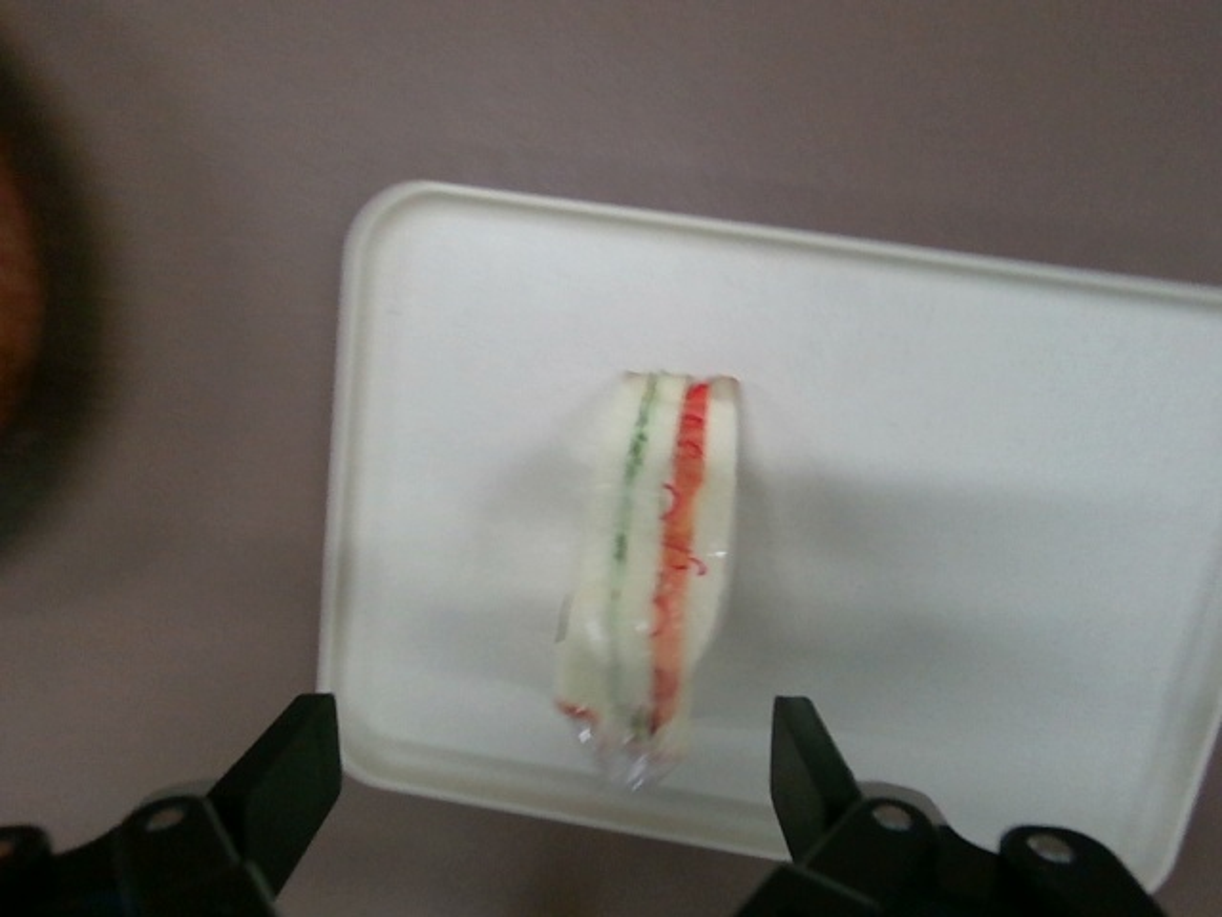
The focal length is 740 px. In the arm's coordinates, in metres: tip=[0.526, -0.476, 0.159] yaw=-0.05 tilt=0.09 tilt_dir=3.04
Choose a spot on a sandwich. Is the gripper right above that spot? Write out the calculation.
Sandwich: pixel (652, 572)
Going straight down, the gripper lands at: (605, 572)
Offset right in the picture ≈ 0.016 m
Offset up in the picture ≈ 0.000 m
Picture right, in the arm's axes = (cos(yaw), sin(yaw)) = (cos(-0.05), sin(-0.05)) = (0.999, -0.050)
Picture up, in the arm's axes = (-sin(yaw), cos(yaw)) = (0.050, 0.999)
Move = offset right × picture right + offset up × picture up = 0.016 × (0.999, -0.050) + 0.000 × (0.050, 0.999) = (0.016, -0.001) m
New position = tip + move = (0.526, -0.476) + (0.016, -0.001) = (0.542, -0.477) m
Distance to move = √(0.016² + (-0.001)²) = 0.016 m
Lined up (within 0.02 m)? 0.016 < 0.02, so yes
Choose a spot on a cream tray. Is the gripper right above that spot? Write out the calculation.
Cream tray: pixel (936, 440)
Going straight down, the gripper lands at: (605, 572)
Offset right in the picture ≈ 0.128 m
Offset up in the picture ≈ 0.039 m
Picture right, in the arm's axes = (cos(yaw), sin(yaw)) = (cos(-0.05), sin(-0.05)) = (0.999, -0.050)
Picture up, in the arm's axes = (-sin(yaw), cos(yaw)) = (0.050, 0.999)
Move = offset right × picture right + offset up × picture up = 0.128 × (0.999, -0.050) + 0.039 × (0.050, 0.999) = (0.130, 0.033) m
New position = tip + move = (0.526, -0.476) + (0.130, 0.033) = (0.656, -0.443) m
Distance to move = √(0.130² + 0.033²) = 0.134 m
Lined up (within 0.02 m)? 0.134 ≥ 0.02, so no
